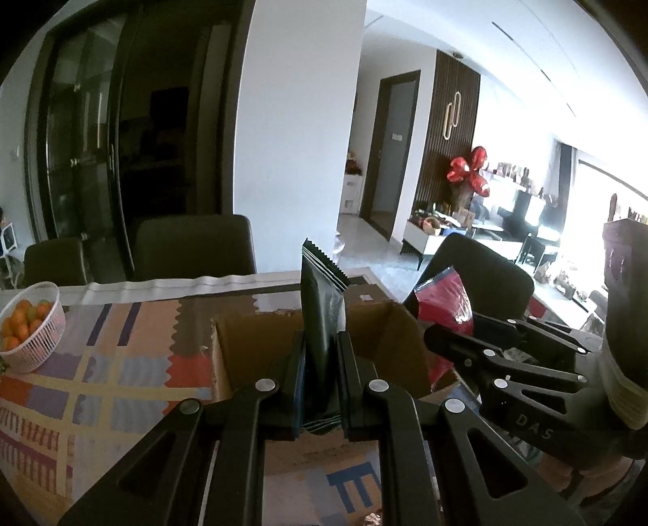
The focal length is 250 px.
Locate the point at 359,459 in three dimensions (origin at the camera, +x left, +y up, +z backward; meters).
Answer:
(-0.050, -0.245, -0.262)

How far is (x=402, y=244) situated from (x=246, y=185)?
6.428 ft

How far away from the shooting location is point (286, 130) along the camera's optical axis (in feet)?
3.627

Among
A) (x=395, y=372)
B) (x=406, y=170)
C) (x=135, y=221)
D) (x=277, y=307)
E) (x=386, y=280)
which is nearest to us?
(x=395, y=372)

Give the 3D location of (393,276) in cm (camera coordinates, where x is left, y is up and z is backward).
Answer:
(-66.3, -1.6, -223.2)

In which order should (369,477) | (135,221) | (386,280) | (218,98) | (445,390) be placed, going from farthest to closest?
(386,280)
(135,221)
(218,98)
(369,477)
(445,390)

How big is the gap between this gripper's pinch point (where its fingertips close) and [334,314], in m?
0.017

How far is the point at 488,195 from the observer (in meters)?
2.093

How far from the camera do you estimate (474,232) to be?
2545mm

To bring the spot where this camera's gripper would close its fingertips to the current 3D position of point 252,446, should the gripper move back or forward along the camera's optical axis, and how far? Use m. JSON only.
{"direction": "back", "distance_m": 0.077}

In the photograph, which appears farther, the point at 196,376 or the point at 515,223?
the point at 515,223

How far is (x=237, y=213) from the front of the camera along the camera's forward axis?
1.264 meters

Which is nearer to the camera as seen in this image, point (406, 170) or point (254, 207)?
point (254, 207)

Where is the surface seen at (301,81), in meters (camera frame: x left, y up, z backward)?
(0.100, 0.977, -0.975)

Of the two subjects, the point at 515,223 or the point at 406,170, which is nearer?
the point at 406,170

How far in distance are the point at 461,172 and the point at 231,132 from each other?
88.35 inches

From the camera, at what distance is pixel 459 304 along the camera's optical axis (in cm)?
14.4

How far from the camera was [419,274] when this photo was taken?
2339mm

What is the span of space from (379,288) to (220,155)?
1.052 metres

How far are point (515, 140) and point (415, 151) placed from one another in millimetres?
1720

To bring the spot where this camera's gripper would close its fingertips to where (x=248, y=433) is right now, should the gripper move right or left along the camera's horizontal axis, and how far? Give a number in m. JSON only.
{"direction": "left", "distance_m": 0.020}

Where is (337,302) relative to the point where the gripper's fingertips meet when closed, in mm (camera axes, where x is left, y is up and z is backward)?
(-9, 20, 0)

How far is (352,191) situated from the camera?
11.492 ft

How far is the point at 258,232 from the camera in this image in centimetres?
136.1

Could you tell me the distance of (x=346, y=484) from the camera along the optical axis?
22.9 centimetres

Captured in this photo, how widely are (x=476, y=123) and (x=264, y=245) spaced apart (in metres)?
2.656

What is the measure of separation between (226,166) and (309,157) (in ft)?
1.436
